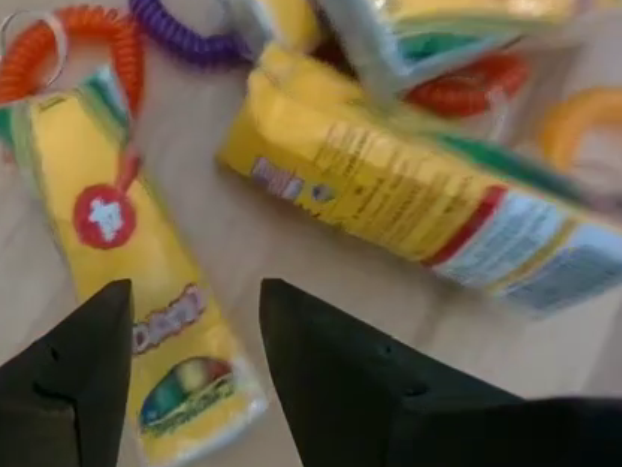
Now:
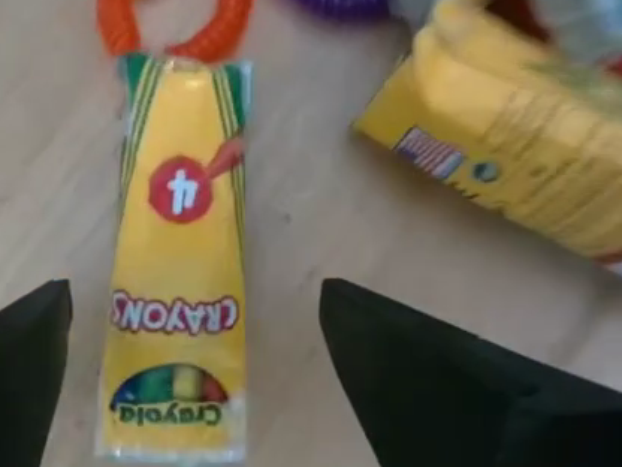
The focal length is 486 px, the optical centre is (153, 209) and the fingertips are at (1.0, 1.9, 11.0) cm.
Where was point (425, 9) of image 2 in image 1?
[259, 54]
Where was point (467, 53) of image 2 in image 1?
[292, 91]
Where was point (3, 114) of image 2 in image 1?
out of view
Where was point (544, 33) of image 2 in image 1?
[355, 74]
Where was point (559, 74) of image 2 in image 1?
[368, 106]
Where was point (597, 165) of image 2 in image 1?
[402, 181]
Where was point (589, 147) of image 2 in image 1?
[395, 167]
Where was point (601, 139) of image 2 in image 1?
[403, 160]
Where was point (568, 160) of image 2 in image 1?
[381, 179]
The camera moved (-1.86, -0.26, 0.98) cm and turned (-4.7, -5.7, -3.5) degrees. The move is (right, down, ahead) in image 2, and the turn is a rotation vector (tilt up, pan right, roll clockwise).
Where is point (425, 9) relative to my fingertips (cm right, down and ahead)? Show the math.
Match in image 1: (259, 54)
Lens distortion: small
With the camera's turn undone = (259, 54) rotated by (4.7, 5.7, 3.5) degrees = (326, 12)
Shift in x = 326 − 425 = -99 px
Pixels from centre = 326 − 153 = 173 px
Depth = (focal length × move right − pixels from centre × move ahead) / shift = (486 × (-1.86) − 173 × 0.98) / (-99) = (-903.96 − 169.54) / (-99) = -1073.5 / (-99) = 10.8 cm
Right of the camera = (x − centre x) × depth / focal length = (425 − 153) × 10.8 / 486 = 6.0 cm
Down from the camera = (y − centre y) × depth / focal length = (9 − 209) × 10.8 / 486 = -4.4 cm
Offset = (right, down, depth) − fingertips = (6.0, -4.4, 10.8) − (1.0, 1.9, 11.0) = (5.0, -6.3, -0.2) cm
If I closed now, would that point be between the fingertips? no
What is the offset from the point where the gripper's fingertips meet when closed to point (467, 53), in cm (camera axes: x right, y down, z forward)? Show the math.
Match in image 1: (292, 91)
Lens distortion: small
With the camera's turn undone = (292, 91) rotated by (4.7, 5.7, 3.5) degrees = (359, 54)
Shift in x = 359 − 467 = -108 px
Pixels from centre = 359 − 153 = 206 px
Depth = (focal length × move right − pixels from centre × move ahead) / shift = (486 × (-1.86) − 206 × 0.98) / (-108) = (-903.96 − 201.88) / (-108) = -1105.84 / (-108) = 10.2 cm
Right of the camera = (x − centre x) × depth / focal length = (467 − 153) × 10.2 / 486 = 6.6 cm
Down from the camera = (y − centre y) × depth / focal length = (53 − 209) × 10.2 / 486 = -3.3 cm
Offset = (right, down, depth) − fingertips = (6.6, -3.3, 10.2) − (1.0, 1.9, 11.0) = (5.6, -5.2, -0.8) cm
If I closed now, would that point be between the fingertips? no
